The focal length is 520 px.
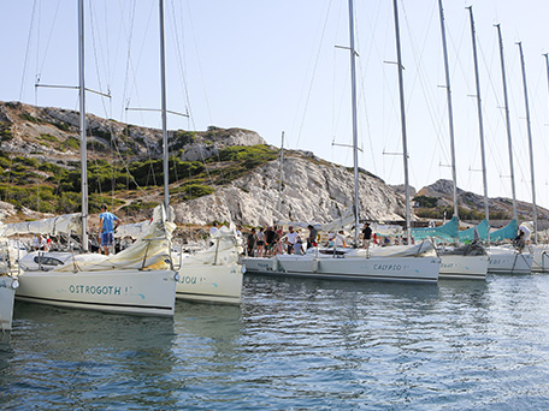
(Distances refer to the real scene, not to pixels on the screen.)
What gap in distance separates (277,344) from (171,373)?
2.61 meters

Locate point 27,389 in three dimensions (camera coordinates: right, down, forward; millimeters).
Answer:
(-3392, 2534, 6991)

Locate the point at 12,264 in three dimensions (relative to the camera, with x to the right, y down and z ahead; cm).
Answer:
(-562, 128, 1090)

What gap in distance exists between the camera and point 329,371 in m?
8.03

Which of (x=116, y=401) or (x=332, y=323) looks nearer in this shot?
(x=116, y=401)

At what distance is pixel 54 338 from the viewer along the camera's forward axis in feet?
33.4

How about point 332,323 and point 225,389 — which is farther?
point 332,323

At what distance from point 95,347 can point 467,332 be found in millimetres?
7717

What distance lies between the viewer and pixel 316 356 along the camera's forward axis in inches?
355

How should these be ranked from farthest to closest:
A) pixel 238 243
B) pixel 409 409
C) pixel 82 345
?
1. pixel 238 243
2. pixel 82 345
3. pixel 409 409

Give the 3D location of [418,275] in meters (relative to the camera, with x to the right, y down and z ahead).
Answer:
(5.62, 2.76, 20.50)

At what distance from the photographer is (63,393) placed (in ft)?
22.5

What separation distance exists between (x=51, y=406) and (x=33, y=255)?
10.6 metres

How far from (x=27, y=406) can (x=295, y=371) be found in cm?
379

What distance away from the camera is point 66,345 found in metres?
9.59

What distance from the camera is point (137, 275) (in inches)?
489

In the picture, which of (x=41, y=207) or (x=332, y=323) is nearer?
(x=332, y=323)

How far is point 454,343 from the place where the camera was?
33.6 ft

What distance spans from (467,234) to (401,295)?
39.9 ft

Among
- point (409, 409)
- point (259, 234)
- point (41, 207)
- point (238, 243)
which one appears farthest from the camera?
point (41, 207)

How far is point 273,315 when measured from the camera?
44.0 ft

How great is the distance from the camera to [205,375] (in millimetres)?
7834

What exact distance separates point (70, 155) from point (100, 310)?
67319mm
